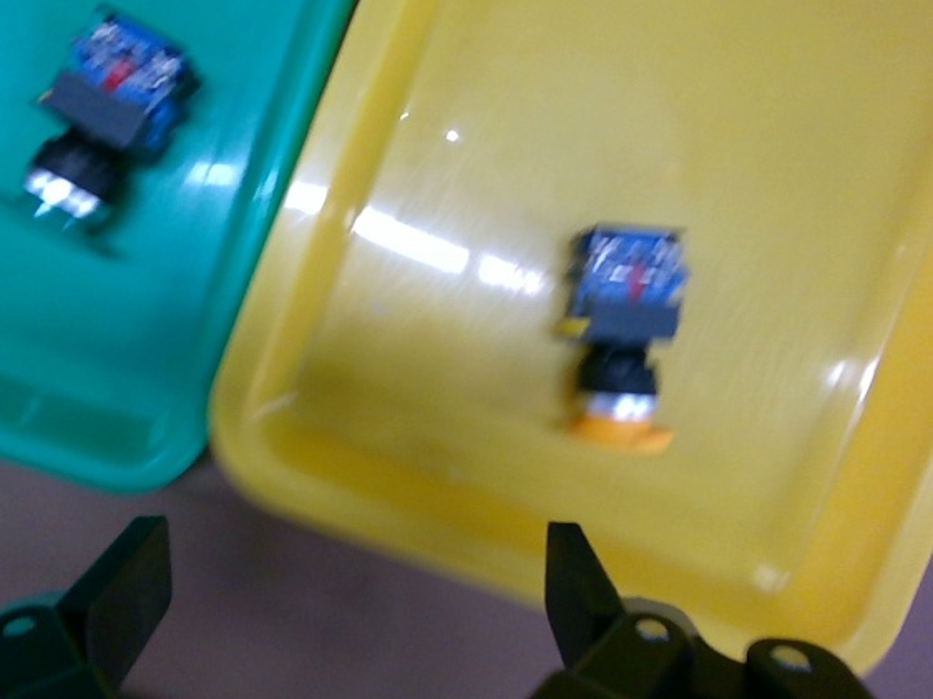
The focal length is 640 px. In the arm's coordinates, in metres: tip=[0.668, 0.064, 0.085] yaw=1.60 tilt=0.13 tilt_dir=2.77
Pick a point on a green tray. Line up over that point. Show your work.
Green tray: at (57, 351)
Going straight down, the gripper lands at: (365, 463)
Error right in the picture ≈ -0.117 m
Error up in the picture ≈ 0.043 m
Picture right, in the arm's axes = (cos(yaw), sin(yaw)) = (cos(1.60), sin(1.60)) = (-0.029, 1.000)
Picture up, in the arm's axes = (-sin(yaw), cos(yaw)) = (-1.000, -0.029)
Move = error right * picture right + error up * picture up = -0.117 * (-0.029, 1.000) + 0.043 * (-1.000, -0.029) = (-0.040, -0.118) m
New position = tip + move = (0.668, 0.064) + (-0.040, -0.118) = (0.628, -0.054) m
Distance to move = sqrt((-0.040)^2 + (-0.118)^2) = 0.125 m
Lined up to begin with (within 0.02 m)? 0.125 >= 0.02, so no
